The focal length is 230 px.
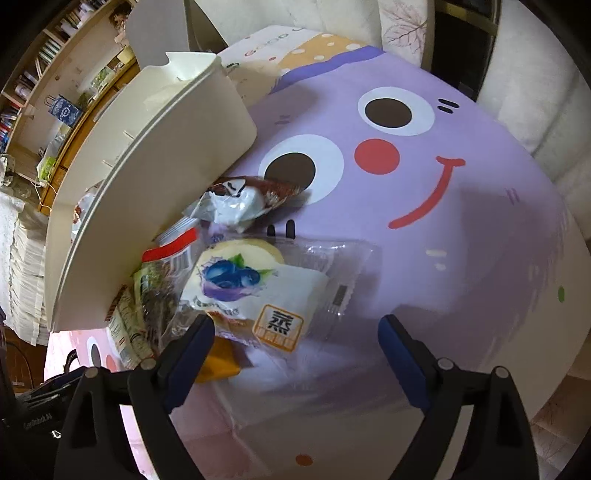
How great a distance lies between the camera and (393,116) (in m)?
0.147

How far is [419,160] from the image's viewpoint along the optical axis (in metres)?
0.133

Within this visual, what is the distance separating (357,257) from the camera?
133mm

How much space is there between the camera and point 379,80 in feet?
0.523

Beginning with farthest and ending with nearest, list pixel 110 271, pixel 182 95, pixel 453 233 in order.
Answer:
1. pixel 110 271
2. pixel 453 233
3. pixel 182 95

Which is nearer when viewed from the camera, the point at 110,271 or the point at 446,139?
the point at 446,139

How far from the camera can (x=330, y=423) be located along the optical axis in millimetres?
113

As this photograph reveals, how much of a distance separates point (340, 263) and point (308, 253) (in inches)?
0.80

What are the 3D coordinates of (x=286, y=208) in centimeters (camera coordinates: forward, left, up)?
(15.5, 0.7, 3.2)

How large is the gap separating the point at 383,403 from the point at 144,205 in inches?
8.31

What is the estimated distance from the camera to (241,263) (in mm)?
114

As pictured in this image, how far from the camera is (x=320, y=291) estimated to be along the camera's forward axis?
0.111 meters

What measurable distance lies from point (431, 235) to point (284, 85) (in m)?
0.206

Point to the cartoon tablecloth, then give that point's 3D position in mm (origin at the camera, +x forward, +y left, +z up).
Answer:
(462, 259), at (112, -102, -3)

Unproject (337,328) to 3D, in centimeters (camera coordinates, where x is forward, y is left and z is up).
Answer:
(12.7, -2.4, -4.4)

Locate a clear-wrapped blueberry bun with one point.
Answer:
(255,292)

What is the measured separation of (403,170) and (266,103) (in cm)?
15.2

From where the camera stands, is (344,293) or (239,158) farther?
(239,158)

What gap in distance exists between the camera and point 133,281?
0.184m
